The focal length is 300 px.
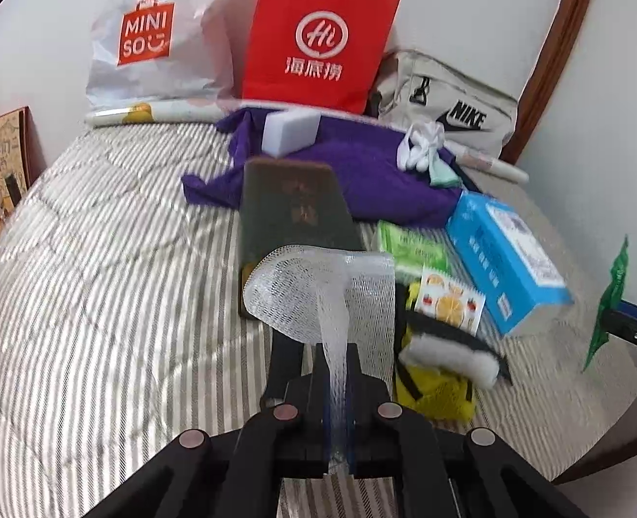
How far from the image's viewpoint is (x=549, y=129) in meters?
0.577

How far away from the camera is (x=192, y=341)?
18.2 centimetres

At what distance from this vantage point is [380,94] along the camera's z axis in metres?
0.505

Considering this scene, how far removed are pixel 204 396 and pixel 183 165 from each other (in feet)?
0.872

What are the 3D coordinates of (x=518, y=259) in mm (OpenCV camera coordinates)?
(186, -2, 236)

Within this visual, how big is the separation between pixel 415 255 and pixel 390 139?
273 mm

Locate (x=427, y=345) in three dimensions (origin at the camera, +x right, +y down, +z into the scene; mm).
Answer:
(67, 53, 171)

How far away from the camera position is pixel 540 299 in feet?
0.674

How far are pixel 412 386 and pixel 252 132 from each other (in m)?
0.335

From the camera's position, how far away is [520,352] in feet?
0.776

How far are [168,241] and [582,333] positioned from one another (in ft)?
1.656

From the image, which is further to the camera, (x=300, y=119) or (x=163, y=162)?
(x=300, y=119)

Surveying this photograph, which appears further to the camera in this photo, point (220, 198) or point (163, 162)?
point (163, 162)

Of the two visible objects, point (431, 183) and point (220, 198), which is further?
point (431, 183)

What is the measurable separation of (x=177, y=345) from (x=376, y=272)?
13.5 cm

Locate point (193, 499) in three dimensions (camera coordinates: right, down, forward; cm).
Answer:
(-2.8, 5.1, 4.5)

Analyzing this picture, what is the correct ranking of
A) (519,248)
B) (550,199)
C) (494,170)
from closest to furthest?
(519,248) < (494,170) < (550,199)

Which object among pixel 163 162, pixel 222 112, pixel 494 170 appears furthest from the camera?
pixel 494 170

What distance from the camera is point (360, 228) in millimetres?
304

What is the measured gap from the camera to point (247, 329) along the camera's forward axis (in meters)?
0.198

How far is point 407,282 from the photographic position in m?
0.246

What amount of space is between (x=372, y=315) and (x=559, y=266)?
0.449 m

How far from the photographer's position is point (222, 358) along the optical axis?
0.180 metres
